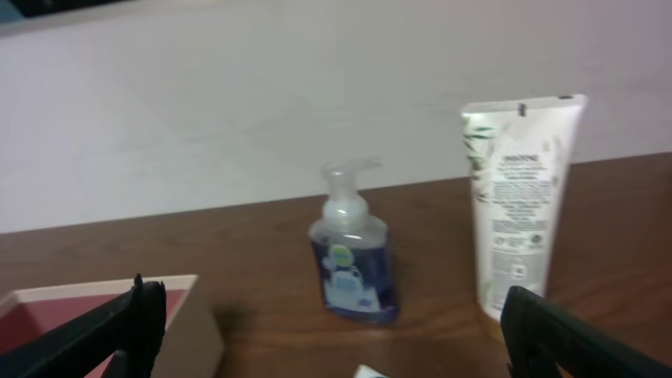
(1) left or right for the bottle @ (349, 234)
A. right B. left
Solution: A
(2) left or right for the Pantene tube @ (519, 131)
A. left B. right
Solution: B
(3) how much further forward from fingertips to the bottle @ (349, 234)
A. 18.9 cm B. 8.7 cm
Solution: A
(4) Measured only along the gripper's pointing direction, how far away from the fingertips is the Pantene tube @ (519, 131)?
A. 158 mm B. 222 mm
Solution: A
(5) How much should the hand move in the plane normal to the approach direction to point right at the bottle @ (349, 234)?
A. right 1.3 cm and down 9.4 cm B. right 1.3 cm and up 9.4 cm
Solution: A
